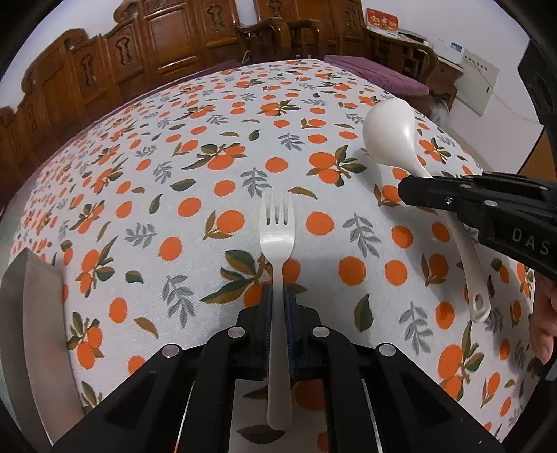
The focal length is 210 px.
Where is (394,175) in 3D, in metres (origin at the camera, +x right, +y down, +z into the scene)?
(0.115, -0.061, 0.183)

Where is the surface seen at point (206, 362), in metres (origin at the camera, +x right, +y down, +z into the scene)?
(-0.024, 0.042, 0.061)

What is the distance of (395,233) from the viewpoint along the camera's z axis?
15.0 cm

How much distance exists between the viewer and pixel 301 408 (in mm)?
93

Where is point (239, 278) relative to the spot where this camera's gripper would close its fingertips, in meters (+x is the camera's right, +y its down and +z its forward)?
(-0.025, -0.008, 0.006)

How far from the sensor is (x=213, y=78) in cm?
36.5

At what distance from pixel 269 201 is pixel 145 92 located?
1.086m

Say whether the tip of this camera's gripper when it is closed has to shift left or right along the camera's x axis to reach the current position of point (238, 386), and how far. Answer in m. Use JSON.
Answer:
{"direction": "left", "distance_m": 0.023}

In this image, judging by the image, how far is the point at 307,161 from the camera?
19.3 cm

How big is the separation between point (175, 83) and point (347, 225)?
101.6 centimetres

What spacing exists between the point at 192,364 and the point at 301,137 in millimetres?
222

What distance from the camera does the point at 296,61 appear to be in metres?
0.420

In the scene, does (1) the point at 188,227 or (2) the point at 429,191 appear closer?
(2) the point at 429,191

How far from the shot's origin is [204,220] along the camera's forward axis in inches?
6.37

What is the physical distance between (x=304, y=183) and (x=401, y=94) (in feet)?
2.818

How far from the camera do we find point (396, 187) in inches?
6.86

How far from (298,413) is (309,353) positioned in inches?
2.39

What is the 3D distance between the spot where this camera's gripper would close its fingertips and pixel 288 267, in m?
0.019

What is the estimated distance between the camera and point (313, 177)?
0.181 metres

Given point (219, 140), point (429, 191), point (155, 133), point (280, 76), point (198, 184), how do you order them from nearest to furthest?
point (429, 191) → point (198, 184) → point (219, 140) → point (155, 133) → point (280, 76)

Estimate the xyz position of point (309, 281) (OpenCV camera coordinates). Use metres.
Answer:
(0.020, 0.028, 0.134)

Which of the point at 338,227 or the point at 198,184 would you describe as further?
the point at 198,184

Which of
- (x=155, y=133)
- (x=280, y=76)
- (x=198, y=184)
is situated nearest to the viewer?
(x=198, y=184)

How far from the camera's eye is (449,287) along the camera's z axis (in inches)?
4.85

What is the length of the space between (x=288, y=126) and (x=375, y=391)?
0.254m

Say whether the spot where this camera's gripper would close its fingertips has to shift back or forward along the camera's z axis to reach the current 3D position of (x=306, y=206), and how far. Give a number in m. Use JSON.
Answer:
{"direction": "forward", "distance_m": 0.034}

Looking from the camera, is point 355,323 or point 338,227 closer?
point 355,323
